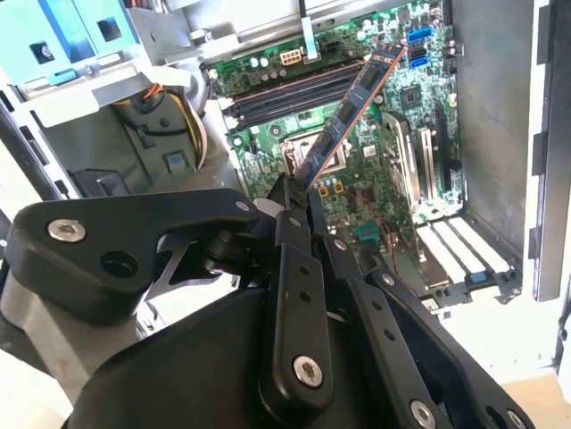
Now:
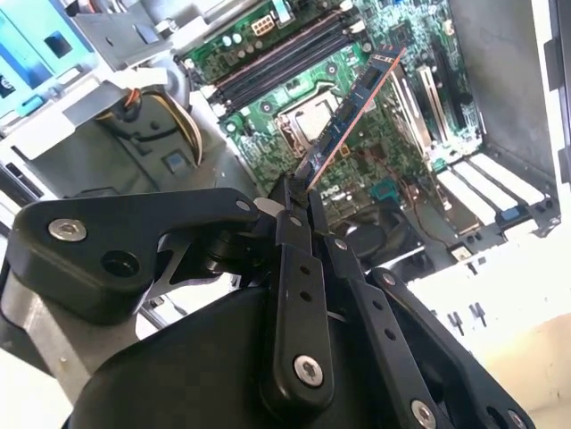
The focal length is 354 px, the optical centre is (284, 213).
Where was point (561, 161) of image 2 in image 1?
[530, 239]
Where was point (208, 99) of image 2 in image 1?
[223, 110]
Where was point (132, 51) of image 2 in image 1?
[169, 50]
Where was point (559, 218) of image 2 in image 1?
[520, 290]
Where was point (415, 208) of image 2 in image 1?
[393, 255]
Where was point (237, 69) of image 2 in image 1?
[258, 90]
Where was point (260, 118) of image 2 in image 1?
[267, 139]
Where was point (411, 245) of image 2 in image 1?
hidden
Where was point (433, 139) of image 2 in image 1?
[421, 195]
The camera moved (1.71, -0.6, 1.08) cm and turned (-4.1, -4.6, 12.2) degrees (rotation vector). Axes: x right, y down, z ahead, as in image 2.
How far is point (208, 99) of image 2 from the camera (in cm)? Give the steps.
Match in image 1: (223, 110)
Lens distortion: small
Without the rotation = (223, 110) rotated by (4.1, 4.6, -12.2) degrees = (228, 96)
Shift in x = 228 - 208 = 20 px
Pixels from centre = 228 - 284 = -56 px
Depth = (focal length * move right - pixels from centre * move ahead) / shift = (354 * 1.71 - (-56) * 1.08) / 20 = (605.34 - (-60.48)) / 20 = 665.82 / 20 = 33.3 cm
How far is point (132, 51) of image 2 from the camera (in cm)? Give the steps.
Match in image 1: (169, 50)
Lens distortion: small
Without the rotation = (169, 50) rotated by (4.1, 4.6, -12.2) degrees = (162, 49)
Shift in x = 162 - 132 = 30 px
Pixels from centre = 162 - 284 = -122 px
Depth = (focal length * move right - pixels from centre * move ahead) / shift = (354 * 1.71 - (-122) * 1.08) / 30 = (605.34 - (-131.76)) / 30 = 737.1 / 30 = 24.6 cm
